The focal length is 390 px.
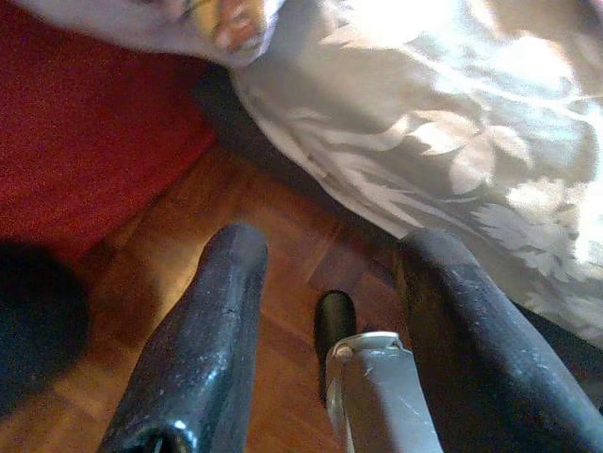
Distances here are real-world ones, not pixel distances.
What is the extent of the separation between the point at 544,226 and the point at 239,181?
1.631 ft

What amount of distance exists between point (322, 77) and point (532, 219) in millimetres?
197

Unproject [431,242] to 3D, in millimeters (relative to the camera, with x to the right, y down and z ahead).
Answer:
(30, 4, 91)

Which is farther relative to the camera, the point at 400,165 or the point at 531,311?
the point at 531,311

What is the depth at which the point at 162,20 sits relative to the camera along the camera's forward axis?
0.901 ft

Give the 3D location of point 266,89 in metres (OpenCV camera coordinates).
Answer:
(-0.035, -0.123, 0.340)

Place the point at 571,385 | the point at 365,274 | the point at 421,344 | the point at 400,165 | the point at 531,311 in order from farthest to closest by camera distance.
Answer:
1. the point at 365,274
2. the point at 531,311
3. the point at 400,165
4. the point at 421,344
5. the point at 571,385

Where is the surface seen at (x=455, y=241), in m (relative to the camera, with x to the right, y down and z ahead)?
(0.036, 0.003, 0.091)

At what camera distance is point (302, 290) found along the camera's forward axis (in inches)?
26.90

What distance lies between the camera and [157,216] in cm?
67.4

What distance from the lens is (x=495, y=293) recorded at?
69 millimetres

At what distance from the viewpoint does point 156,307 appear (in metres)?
0.667

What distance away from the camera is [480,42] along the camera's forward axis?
0.263 m

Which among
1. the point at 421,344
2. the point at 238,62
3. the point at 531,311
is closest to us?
the point at 421,344

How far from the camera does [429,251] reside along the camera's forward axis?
0.286 feet

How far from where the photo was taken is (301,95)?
31.6cm

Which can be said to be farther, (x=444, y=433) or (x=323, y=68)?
(x=323, y=68)

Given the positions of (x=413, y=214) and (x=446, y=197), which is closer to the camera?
(x=446, y=197)

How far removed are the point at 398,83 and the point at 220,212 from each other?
0.465 meters

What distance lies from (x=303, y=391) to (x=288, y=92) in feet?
1.745

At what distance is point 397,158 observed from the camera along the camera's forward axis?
0.317 m

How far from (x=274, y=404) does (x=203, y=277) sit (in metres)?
0.666

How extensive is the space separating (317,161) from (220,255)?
347 mm
